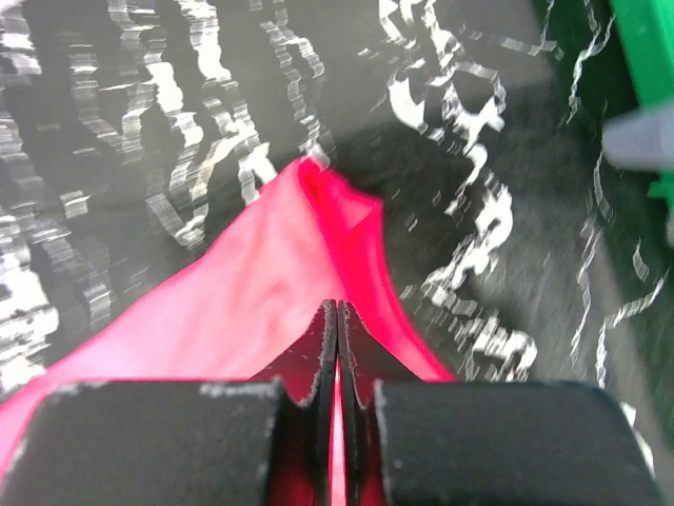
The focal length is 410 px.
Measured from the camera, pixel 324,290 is 214 mm away.
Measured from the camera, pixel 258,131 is 235 mm away.
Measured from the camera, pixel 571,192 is 202 mm away.
